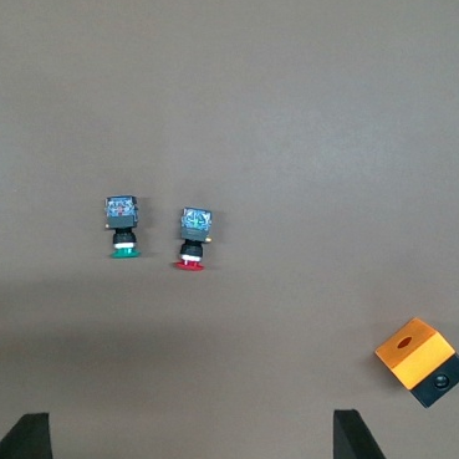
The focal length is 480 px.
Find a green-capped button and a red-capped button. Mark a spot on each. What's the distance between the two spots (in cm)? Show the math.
Green-capped button: pixel (123, 224), depth ≈ 60.9 cm
Red-capped button: pixel (193, 236), depth ≈ 60.8 cm
Offset across the image ≈ 8.9 cm
Depth offset = 60.9 − 60.8 = 0.1 cm
Straight-line distance = √(offset across the image² + depth offset²) = √(8.9² + 0.1²) = 8.9 cm
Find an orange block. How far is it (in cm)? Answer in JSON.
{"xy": [421, 361], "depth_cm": 56.3}
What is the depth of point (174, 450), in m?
0.664
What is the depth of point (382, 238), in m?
0.626
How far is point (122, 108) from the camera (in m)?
0.621
